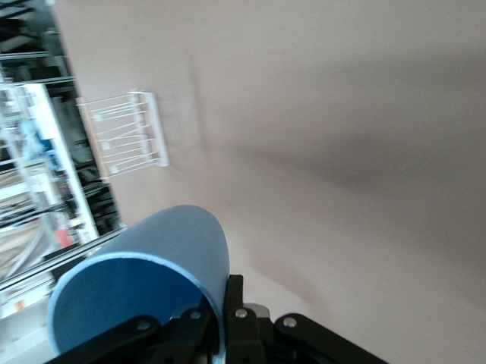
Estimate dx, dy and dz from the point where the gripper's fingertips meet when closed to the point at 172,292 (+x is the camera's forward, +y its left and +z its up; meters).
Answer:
(0.034, 0.038, -0.014)

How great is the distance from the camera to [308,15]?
0.425m

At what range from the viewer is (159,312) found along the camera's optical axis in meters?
0.185

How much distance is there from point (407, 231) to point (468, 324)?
0.148 metres

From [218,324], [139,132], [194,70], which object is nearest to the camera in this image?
[218,324]

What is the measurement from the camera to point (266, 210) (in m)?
0.660

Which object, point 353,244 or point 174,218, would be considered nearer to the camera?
point 174,218

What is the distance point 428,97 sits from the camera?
0.348 metres

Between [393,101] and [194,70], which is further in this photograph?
[194,70]

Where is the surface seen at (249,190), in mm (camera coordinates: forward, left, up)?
(679, -10, -17)

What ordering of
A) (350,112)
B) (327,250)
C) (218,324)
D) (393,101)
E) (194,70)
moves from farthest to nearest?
(194,70) > (327,250) > (350,112) > (393,101) > (218,324)

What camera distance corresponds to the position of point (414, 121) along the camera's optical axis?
36.9 cm

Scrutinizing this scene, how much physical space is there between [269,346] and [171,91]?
2.515 feet

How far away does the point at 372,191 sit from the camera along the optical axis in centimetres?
44.7

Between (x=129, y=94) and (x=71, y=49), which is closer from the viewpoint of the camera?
(x=129, y=94)

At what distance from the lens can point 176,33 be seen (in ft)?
2.225

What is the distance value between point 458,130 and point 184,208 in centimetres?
33.3

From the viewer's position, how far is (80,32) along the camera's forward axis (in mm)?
1149

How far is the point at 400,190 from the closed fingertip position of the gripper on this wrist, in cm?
34.4

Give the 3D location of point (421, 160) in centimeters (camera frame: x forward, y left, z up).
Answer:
(37.8, -22.9, 3.0)

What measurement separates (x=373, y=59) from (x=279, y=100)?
17.8 cm

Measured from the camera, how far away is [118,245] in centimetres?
12.9

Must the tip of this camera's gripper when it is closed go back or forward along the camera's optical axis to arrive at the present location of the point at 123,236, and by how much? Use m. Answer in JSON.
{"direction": "back", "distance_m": 0.023}

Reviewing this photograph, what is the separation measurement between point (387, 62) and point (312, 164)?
0.201 meters

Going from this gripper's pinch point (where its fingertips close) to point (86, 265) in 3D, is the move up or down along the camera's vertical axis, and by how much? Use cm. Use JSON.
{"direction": "up", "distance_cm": 2.5}

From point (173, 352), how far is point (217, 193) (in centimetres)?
70.4

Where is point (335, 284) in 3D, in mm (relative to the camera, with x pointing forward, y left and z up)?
(577, -178, -200)
